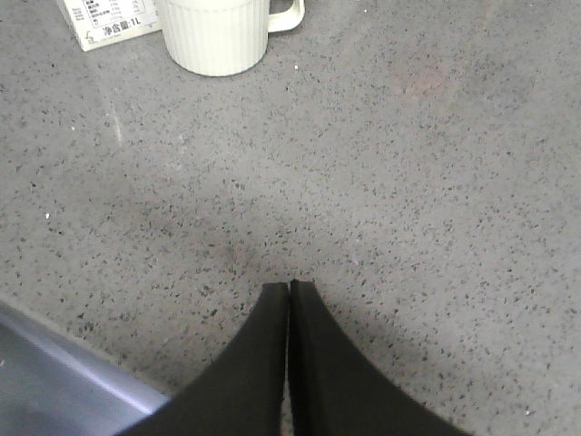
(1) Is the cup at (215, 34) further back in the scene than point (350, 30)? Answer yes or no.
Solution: no
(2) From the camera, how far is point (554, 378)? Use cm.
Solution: Close to 21.5 cm.
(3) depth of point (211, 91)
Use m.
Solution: Around 0.305 m.
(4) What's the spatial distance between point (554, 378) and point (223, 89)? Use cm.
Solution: Around 25.3 cm.
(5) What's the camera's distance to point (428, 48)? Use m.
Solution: It's 0.346 m away.
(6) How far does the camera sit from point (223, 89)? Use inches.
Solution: I'd estimate 12.1 in.
